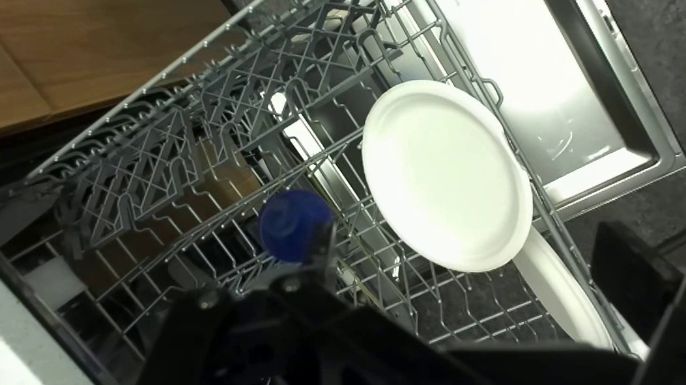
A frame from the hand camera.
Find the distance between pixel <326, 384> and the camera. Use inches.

3.9

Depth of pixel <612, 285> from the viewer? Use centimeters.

14.2

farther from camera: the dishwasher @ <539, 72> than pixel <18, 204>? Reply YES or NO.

YES

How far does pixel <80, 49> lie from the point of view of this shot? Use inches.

23.7

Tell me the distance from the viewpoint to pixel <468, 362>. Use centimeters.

8.9

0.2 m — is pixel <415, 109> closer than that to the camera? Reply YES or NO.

NO

